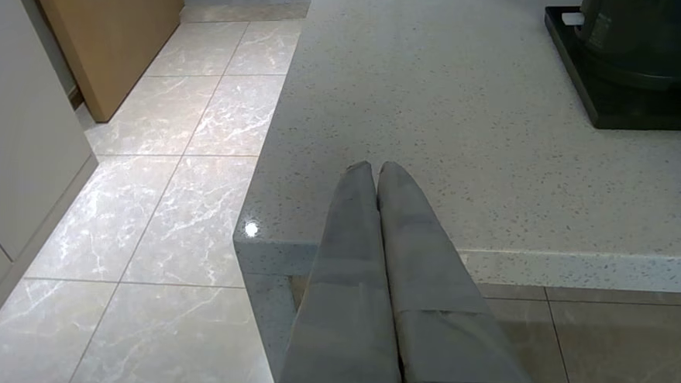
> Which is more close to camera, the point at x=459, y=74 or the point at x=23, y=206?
the point at x=459, y=74
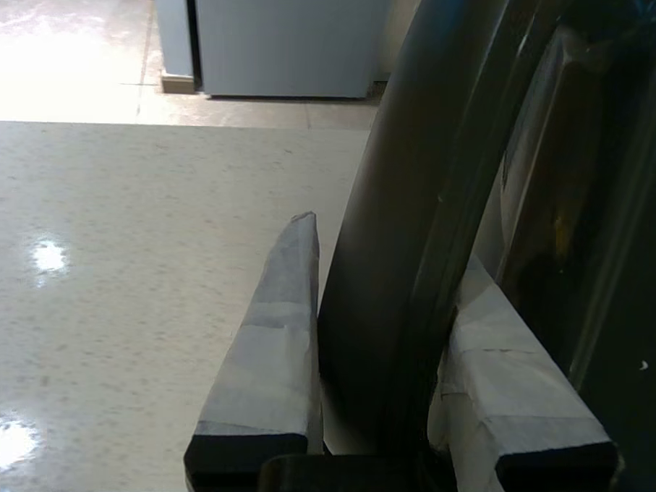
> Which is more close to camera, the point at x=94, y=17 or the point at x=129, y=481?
the point at x=129, y=481
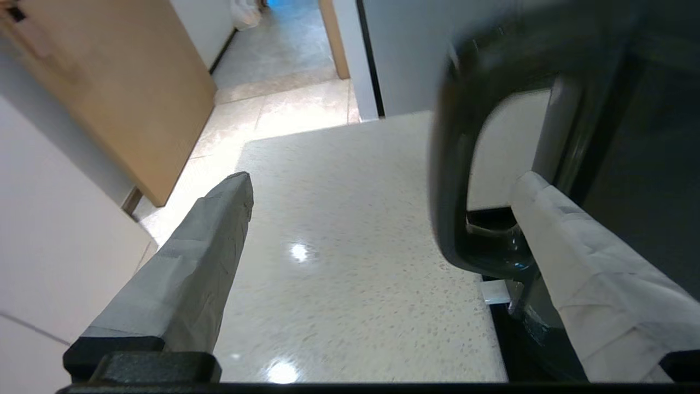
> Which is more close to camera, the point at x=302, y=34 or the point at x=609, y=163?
the point at x=609, y=163
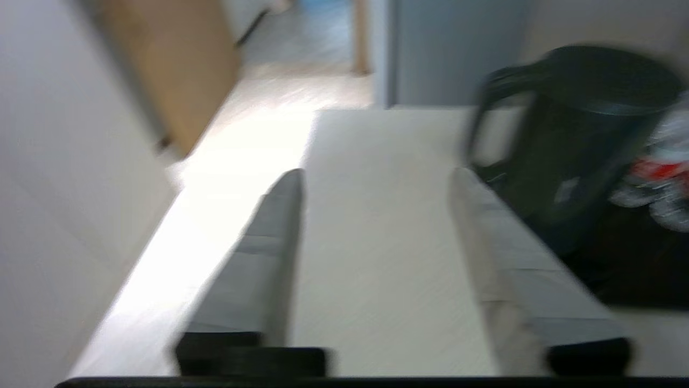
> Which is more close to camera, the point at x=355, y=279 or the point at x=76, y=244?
the point at x=355, y=279
